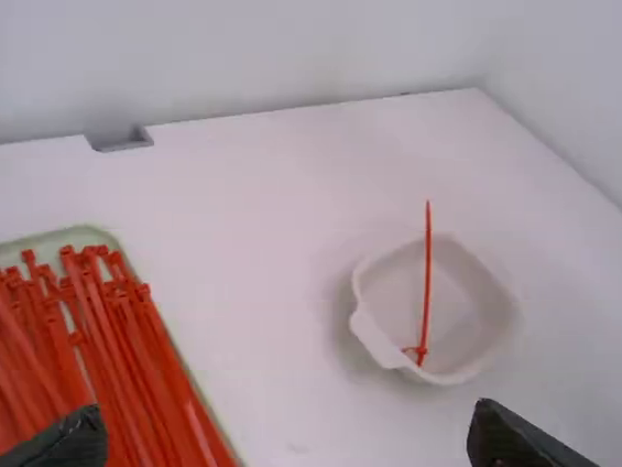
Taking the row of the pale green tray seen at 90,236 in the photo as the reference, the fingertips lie below it.
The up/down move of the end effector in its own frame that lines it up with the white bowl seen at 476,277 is 0.151 meters down.
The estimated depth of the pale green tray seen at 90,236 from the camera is 0.374 meters.
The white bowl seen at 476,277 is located 0.449 meters from the end effector's fingertips.
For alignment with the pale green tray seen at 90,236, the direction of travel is left.
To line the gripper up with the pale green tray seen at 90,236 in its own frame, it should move 0.172 meters left and 0.067 meters down.
